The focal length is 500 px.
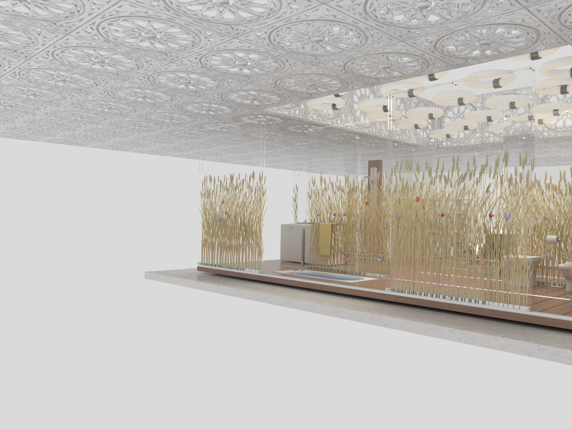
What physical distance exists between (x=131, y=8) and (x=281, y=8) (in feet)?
4.42

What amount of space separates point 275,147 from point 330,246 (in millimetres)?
5231

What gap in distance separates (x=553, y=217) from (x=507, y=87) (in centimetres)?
287

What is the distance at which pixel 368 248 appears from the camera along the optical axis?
823 cm

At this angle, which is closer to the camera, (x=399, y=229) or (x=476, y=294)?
(x=476, y=294)

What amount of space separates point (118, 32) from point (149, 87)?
217 centimetres

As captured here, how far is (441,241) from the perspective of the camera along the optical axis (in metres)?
5.96

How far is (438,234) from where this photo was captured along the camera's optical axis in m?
5.99

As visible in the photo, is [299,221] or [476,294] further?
[299,221]

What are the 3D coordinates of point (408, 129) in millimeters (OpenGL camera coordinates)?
(1556, 1079, -6316)

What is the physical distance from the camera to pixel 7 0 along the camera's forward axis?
14.1ft

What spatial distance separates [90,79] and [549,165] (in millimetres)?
6760

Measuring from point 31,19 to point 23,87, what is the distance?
2950 millimetres

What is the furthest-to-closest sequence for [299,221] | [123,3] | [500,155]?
[299,221], [500,155], [123,3]

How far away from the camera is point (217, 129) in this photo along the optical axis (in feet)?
30.2

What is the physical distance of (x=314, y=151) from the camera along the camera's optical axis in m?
9.14

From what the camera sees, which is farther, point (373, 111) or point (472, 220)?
point (373, 111)

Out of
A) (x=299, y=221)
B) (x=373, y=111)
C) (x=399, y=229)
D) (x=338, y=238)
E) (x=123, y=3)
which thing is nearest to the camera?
(x=123, y=3)

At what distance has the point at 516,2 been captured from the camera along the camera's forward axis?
4.16 m

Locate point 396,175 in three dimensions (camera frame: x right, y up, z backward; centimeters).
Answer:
(144, 51, -642)

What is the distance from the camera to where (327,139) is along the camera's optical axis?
892 cm

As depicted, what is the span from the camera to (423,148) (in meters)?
6.15

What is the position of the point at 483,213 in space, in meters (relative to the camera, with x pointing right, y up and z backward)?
(2.23, 0.01, -5.60)
